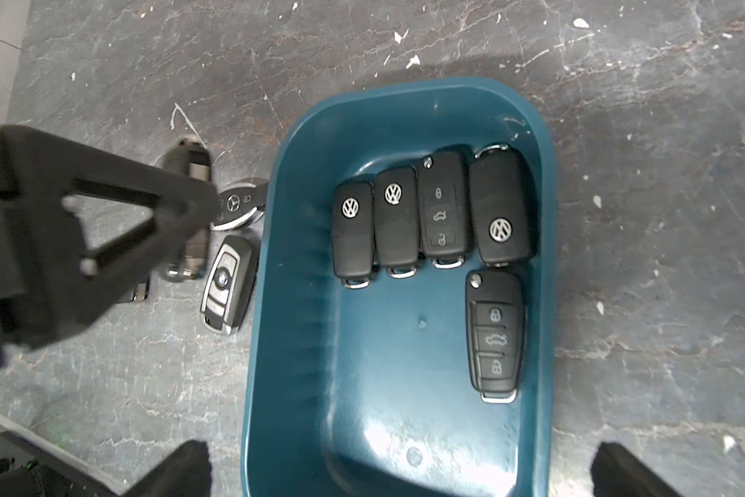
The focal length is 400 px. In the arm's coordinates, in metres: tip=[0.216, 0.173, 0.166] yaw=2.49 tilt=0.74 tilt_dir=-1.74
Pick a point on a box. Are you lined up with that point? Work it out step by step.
Box: pixel (279, 308)
Spot straight below the gripper: (506, 376)
Offset right in the picture ≈ -0.132 m
Offset up in the picture ≈ 0.034 m
Picture right, in the arm's axes = (cos(yaw), sin(yaw)) = (cos(2.49), sin(2.49)) = (-0.795, 0.606)
Picture up, in the arm's axes = (-sin(yaw), cos(yaw)) = (-0.606, -0.795)
Move = offset right × picture right + offset up × picture up = -0.132 × (-0.795, 0.606) + 0.034 × (-0.606, -0.795) = (0.084, -0.107) m
New position = tip + move = (0.216, 0.173) + (0.084, -0.107) = (0.300, 0.066) m
Distance to move = √(0.084² + (-0.107)²) = 0.136 m
Lined up (within 0.02 m)? 0.136 ≥ 0.02, so no
